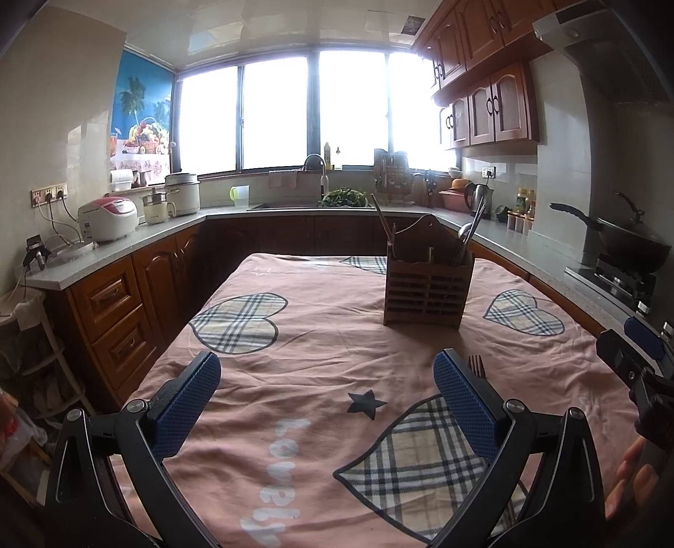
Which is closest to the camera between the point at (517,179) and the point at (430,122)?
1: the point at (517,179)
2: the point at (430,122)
1
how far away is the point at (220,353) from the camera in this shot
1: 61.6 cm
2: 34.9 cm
2
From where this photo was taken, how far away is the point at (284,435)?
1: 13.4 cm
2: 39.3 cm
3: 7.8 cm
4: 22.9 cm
4
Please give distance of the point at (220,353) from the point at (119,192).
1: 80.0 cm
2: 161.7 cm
2
